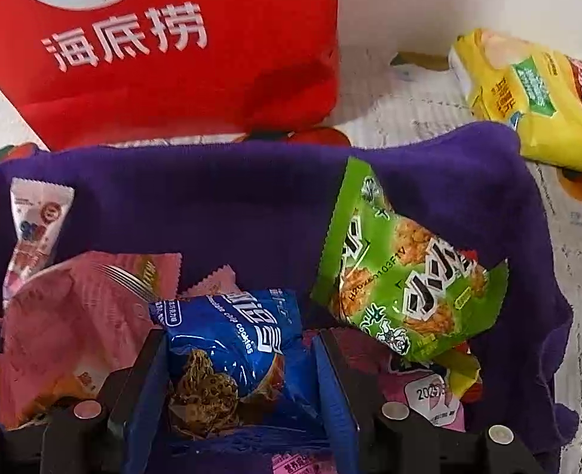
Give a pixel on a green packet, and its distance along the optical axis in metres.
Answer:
[407, 292], 0.116 metres

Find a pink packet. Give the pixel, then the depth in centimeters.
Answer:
(72,317), 11.7 centimeters

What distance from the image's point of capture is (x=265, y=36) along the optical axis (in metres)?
0.16

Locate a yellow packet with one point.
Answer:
(539, 96)

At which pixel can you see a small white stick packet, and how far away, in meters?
[36,221], 0.168 meters

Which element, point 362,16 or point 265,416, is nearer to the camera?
point 265,416

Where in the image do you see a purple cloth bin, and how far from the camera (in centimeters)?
(204,185), 19.3 centimeters

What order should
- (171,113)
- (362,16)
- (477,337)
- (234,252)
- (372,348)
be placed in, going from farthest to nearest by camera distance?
(362,16)
(171,113)
(234,252)
(477,337)
(372,348)

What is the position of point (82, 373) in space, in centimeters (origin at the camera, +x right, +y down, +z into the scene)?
(-7.4, 4.9, 11.1)

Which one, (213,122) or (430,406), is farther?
(213,122)

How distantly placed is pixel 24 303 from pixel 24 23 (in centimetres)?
15.0

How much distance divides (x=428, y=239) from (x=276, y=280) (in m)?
0.08

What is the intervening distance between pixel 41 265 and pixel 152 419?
134 mm

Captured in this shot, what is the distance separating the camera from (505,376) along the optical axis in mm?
144

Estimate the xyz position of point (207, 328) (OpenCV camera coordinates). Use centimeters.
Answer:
(-2.5, 2.8, 10.9)

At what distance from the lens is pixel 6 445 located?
55 mm

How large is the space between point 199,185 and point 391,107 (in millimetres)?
151

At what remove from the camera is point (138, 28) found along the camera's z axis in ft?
0.50

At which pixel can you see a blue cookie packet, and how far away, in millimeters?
[235, 335], 108 millimeters

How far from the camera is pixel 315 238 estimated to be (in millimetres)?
191

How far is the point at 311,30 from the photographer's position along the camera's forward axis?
0.533 feet

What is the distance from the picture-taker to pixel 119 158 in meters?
0.19

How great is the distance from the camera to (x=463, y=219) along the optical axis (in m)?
0.18
